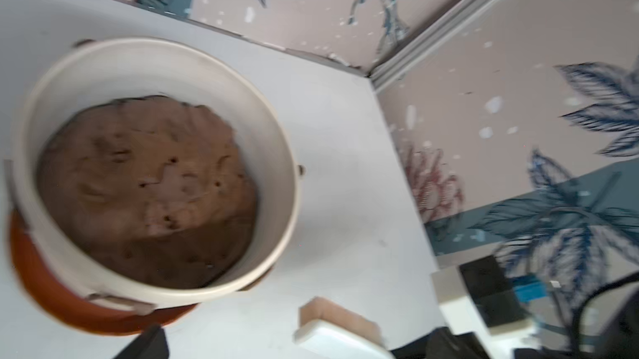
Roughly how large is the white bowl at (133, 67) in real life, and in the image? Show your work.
Actual span ≈ 19.0 cm
Opposite edges: (128, 38), (179, 305)
Apparent span = √((179 − 128)² + (305 − 38)²) = 272 px
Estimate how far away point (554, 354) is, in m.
0.218
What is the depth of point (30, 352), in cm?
24.7
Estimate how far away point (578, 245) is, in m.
0.561
